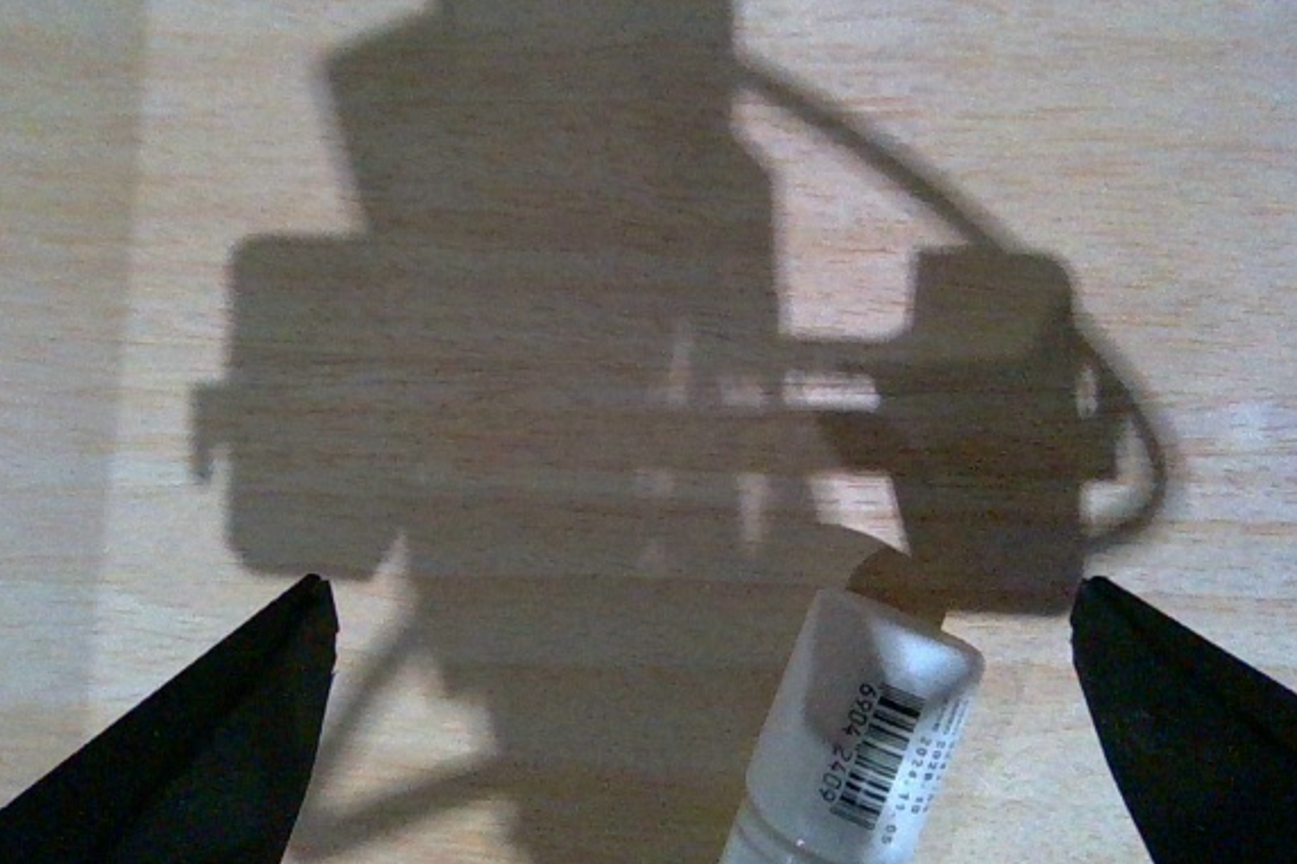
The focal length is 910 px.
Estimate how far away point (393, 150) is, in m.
0.159
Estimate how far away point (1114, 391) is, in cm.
14.4
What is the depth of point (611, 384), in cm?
15.4
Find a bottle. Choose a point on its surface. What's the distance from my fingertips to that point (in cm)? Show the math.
Where the fingertips would meet: pixel (695, 612), depth ≈ 10.0 cm
Bottle: pixel (851, 765), depth ≈ 11.9 cm
Ahead = object depth − fingertip depth = 11.9 − 10.0 = 1.9 cm
Right of the fingertips ≈ 2.2 cm
Down from the fingertips ≈ 2.4 cm
Straight-line distance = √(ahead² + right² + down²) = √(1.9² + 2.2² + 2.4²) = 3.8 cm
